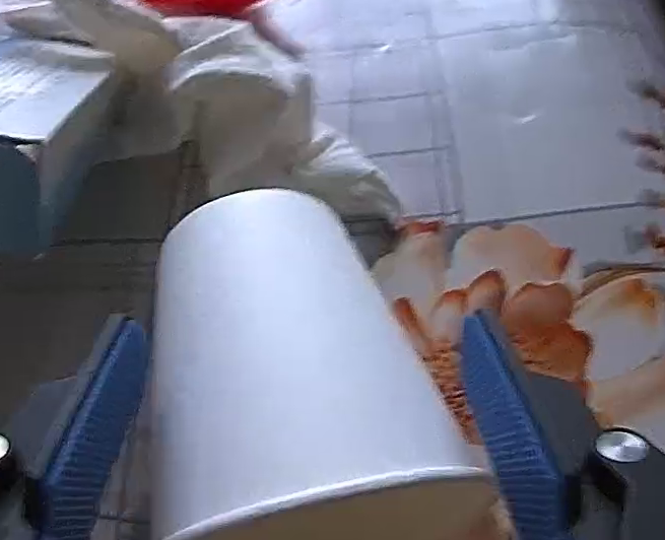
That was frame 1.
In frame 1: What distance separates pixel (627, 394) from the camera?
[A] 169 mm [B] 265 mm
A
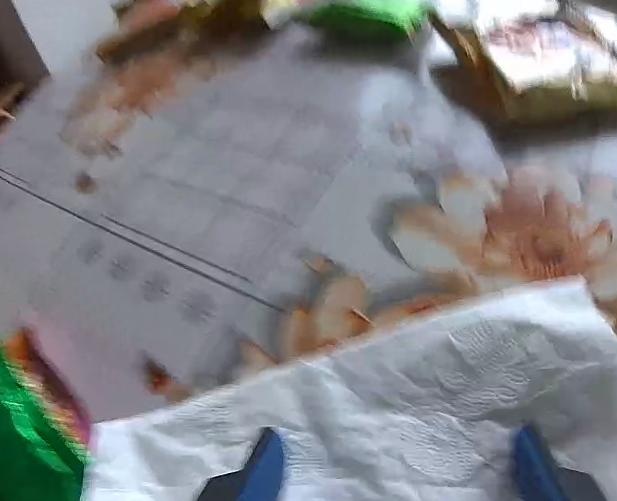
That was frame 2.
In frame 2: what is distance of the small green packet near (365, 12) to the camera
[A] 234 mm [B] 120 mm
A
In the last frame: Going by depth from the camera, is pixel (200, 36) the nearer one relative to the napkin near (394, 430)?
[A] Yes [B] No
B
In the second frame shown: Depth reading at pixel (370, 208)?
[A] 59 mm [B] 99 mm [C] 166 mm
C
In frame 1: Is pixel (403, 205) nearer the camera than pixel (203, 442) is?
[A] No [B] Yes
A
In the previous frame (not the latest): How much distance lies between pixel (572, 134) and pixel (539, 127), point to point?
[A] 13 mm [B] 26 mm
A
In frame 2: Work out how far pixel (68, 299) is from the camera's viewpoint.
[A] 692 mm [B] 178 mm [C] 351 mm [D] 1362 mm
B
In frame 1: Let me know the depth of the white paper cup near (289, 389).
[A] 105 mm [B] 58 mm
A
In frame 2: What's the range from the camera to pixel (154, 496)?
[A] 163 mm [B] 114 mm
B
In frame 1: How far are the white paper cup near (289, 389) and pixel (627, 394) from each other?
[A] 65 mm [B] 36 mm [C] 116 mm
C
